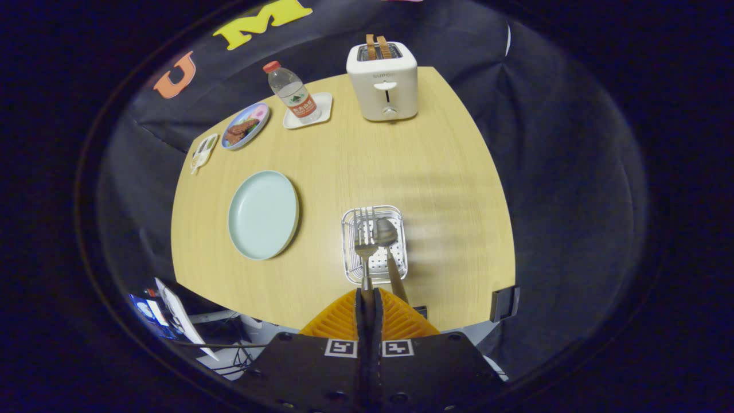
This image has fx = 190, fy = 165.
farther of point x=418, y=326 and the wooden table at x=424, y=172 - the wooden table at x=424, y=172
depth to the white toaster at x=383, y=80 - 0.234m
the pale green plate at x=264, y=215 vs point x=361, y=336 nearer camera - point x=361, y=336
range to point x=476, y=300 - 0.248m
point x=281, y=144 depth estimate - 0.409m
